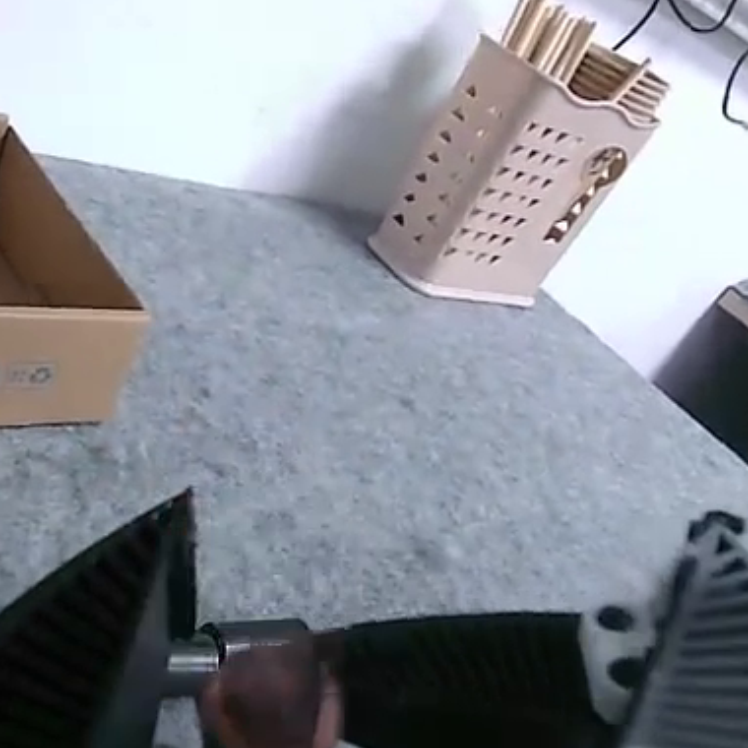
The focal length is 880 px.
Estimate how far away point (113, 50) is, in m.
0.505
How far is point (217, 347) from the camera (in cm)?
43.2
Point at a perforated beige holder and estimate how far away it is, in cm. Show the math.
Position in the image: (516, 172)
Edges: (448, 295), (566, 88)
Size in pixels = sqrt((566 - 448)^2 + (295 - 88)^2) = 238 px
True size: about 15.3 cm
Distance from the camera = focal length * true size / size in pixels = 880 * 15.3 / 238 = 56.6 cm
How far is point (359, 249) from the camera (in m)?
0.630
